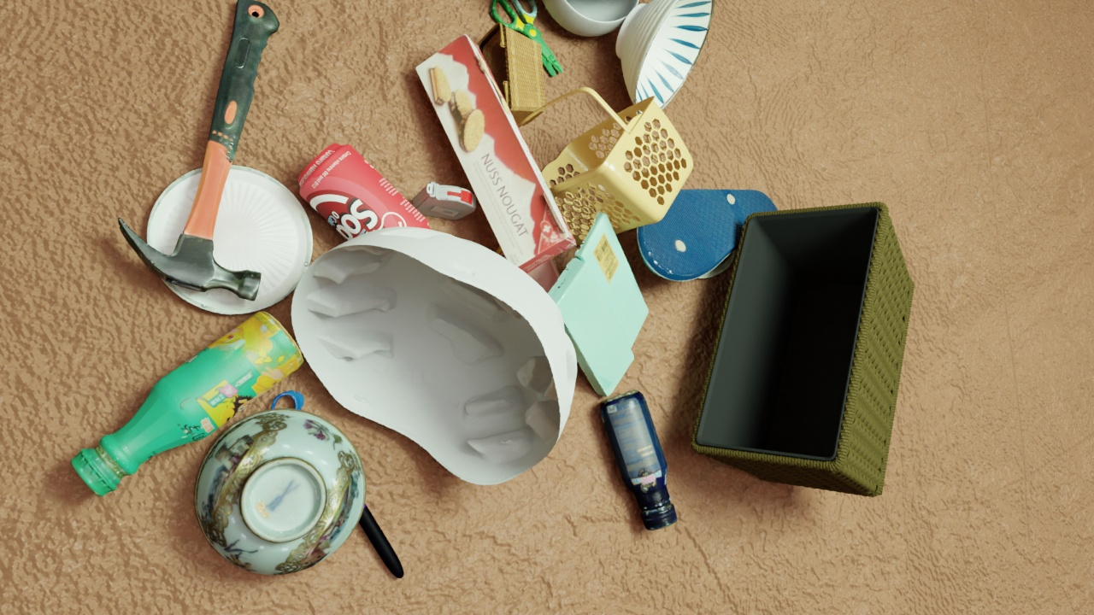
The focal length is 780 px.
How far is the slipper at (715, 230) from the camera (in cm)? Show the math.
Opposite edges: (656, 275), (756, 190)
Physical size across the view ≈ 17.1 cm
Size in the image = √((756 - 656)² + (275 - 190)²) = 131 px
Depth = focal length · physical size / size in the image = 780 · 17.1 / 131 = 101.8 cm
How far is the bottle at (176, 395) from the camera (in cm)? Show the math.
Opposite edges: (84, 481), (287, 331)
Physical size across the view ≈ 23.4 cm
Size in the image = √((287 - 84)² + (481 - 331)²) = 252 px
Depth = focal length · physical size / size in the image = 780 · 23.4 / 252 = 72.4 cm
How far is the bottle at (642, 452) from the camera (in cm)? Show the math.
Opposite edges: (618, 396), (663, 528)
Physical size across the view ≈ 16.3 cm
Size in the image = √((663 - 618)² + (528 - 396)²) = 139 px
Depth = focal length · physical size / size in the image = 780 · 16.3 / 139 = 91.5 cm
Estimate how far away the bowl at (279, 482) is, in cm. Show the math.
Opposite edges: (195, 489), (365, 489)
Physical size across the view ≈ 15.7 cm
Size in the image = 365 - 195 = 170 px
Depth = focal length · physical size / size in the image = 780 · 15.7 / 170 = 72.0 cm
